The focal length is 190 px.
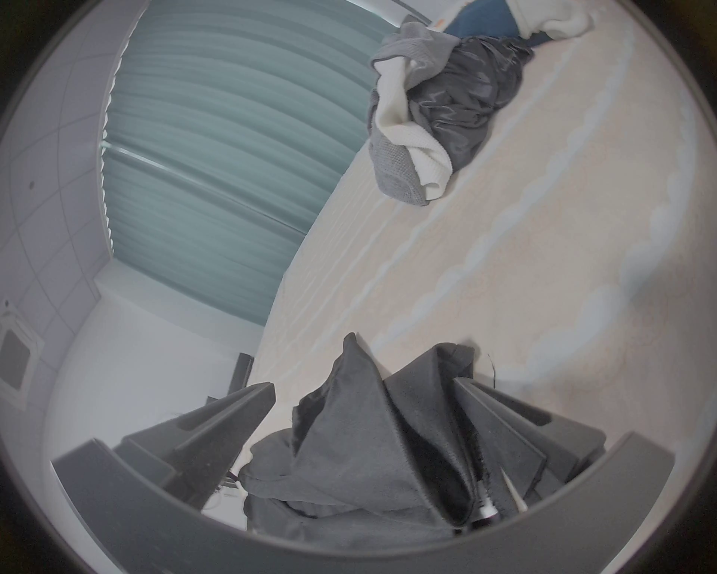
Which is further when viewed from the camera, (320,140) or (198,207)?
(198,207)

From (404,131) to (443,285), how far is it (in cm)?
15.0

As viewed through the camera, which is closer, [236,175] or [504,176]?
[504,176]

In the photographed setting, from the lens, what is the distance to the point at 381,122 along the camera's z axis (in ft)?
0.487

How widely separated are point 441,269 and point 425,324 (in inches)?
1.79

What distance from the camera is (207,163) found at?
1.116 m

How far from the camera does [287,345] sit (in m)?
0.475

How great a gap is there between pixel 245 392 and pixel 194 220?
6.869 ft

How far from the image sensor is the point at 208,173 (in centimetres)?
117.1

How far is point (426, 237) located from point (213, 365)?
2.695 metres

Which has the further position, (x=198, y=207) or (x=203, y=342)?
(x=203, y=342)

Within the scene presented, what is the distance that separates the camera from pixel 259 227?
5.084ft

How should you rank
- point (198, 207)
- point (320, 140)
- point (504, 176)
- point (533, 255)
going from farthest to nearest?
point (198, 207) → point (320, 140) → point (504, 176) → point (533, 255)

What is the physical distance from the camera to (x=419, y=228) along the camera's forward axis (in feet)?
0.619

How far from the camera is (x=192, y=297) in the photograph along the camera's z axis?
201.5 centimetres

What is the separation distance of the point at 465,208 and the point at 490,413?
0.490 ft

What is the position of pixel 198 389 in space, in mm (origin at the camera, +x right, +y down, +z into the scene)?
(-1839, 1174, 1677)

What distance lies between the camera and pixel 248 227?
5.031ft

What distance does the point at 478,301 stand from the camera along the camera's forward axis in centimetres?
10.7

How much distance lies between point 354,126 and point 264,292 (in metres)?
1.859

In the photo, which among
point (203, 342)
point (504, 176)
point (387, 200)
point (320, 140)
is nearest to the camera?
point (504, 176)

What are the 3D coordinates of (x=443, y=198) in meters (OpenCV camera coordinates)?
(0.085, -0.088, 0.174)

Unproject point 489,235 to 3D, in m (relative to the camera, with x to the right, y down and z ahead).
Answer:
(0.091, -0.036, 0.116)
